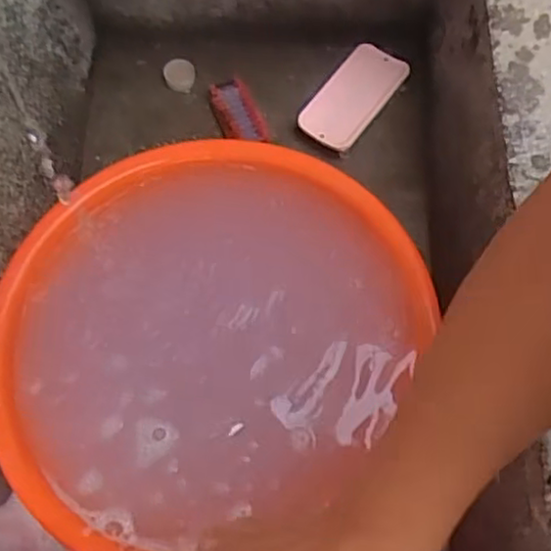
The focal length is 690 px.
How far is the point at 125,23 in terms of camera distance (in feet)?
2.514

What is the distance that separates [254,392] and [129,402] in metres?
0.094

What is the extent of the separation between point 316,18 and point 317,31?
18 millimetres

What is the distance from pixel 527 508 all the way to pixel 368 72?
47.3 centimetres

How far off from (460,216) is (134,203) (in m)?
0.282

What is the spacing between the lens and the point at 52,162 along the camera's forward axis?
1.399 feet

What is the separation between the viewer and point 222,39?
0.775 metres

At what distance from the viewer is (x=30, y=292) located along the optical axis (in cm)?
56.3

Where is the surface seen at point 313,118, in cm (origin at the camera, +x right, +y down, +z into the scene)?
(4.0, -16.3, 70.9)

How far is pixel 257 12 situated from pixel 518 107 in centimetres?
34.6

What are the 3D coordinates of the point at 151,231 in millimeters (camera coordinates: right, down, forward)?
(-107, -38, 596)

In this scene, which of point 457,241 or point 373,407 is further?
point 457,241

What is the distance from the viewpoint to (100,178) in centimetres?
59.7

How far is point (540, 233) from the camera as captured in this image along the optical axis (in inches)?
12.31

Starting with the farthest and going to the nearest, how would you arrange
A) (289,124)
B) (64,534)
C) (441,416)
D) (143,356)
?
(289,124) > (143,356) > (64,534) > (441,416)

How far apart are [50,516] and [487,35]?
48.8 cm

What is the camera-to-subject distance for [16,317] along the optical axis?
0.554 metres

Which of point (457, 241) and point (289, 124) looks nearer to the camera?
point (457, 241)

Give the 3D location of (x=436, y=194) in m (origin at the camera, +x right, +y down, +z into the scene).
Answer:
(0.157, -0.079, 0.668)

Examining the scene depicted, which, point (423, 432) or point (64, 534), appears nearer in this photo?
point (423, 432)

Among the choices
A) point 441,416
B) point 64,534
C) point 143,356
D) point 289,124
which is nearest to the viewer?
point 441,416

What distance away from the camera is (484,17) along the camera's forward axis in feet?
1.799

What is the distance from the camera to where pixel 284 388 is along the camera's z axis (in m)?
0.532
